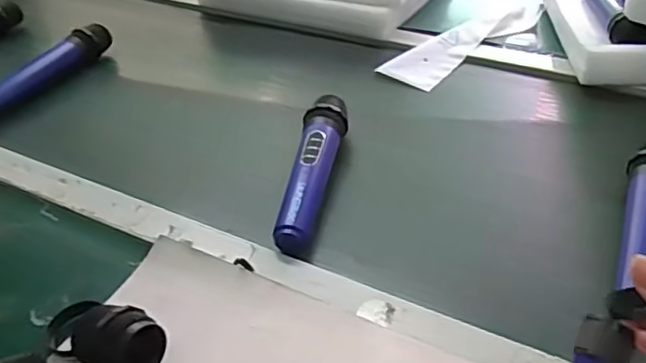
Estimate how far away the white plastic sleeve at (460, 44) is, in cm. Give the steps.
Edges: (398, 81), (542, 5)
Real size across the line of sight ≈ 23.6 cm
Size in pixels = √((542 - 398)² + (81 - 5)²) = 163 px
Focal length ≈ 580 px
Distance from the camera = focal length · real size / size in pixels = 580 · 23.6 / 163 = 84.0 cm
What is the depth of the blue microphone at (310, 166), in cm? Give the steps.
Edges: (334, 95), (285, 255)
Real size across the line of sight ≈ 16.6 cm
Size in pixels = √((334 - 285)² + (255 - 95)²) = 167 px
Distance from the camera = focal length · real size / size in pixels = 580 · 16.6 / 167 = 57.7 cm
